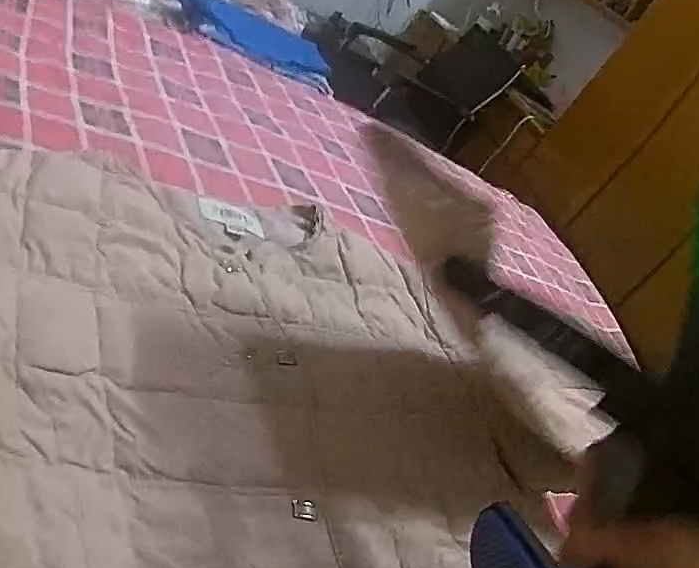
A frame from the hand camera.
Tell me the distance from the camera to point (203, 425). A rough figure will do.
30cm.

In terms of depth, which comes first from the camera: point (98, 299) or the folded blue cloth? Don't guess: give 'NOT_FOUND' if it isn't shown.
Point (98, 299).

which one closer to camera, point (281, 176) or point (411, 339)?
Point (411, 339).

